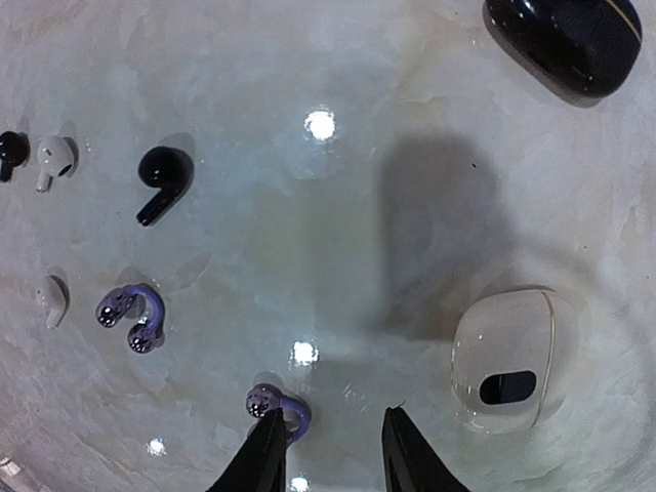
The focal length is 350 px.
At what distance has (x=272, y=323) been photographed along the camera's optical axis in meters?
0.124

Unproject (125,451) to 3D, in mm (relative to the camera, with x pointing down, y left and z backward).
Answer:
(124, 123, -160)

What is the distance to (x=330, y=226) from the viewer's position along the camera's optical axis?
113 millimetres

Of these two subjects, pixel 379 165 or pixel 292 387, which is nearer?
pixel 379 165

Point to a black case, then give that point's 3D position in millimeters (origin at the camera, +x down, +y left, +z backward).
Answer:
[569, 41], at (-60, -71, -75)

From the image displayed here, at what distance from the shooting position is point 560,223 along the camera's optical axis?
0.337 ft

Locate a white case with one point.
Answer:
(507, 359)

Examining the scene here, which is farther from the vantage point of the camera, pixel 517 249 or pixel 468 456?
pixel 468 456

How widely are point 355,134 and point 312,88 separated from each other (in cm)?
2.1

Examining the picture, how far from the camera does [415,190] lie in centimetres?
10.7

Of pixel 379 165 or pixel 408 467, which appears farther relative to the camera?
pixel 379 165

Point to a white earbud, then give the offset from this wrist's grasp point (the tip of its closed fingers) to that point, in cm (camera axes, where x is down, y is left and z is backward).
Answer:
(53, 156), offset (-8.9, 11.5, -1.7)

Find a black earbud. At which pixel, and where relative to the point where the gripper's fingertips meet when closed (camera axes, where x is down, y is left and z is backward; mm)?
(162, 182), offset (-73, 57, -14)

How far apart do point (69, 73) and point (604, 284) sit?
0.239m

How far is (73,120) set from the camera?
11.7 cm

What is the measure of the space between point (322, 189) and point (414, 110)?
0.039m

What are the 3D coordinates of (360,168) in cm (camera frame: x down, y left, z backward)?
(-2.4, -1.0, -10.8)

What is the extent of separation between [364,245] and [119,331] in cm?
11.7

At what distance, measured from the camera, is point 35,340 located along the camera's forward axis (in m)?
0.151

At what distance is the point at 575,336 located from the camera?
93mm

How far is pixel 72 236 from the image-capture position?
0.130 meters
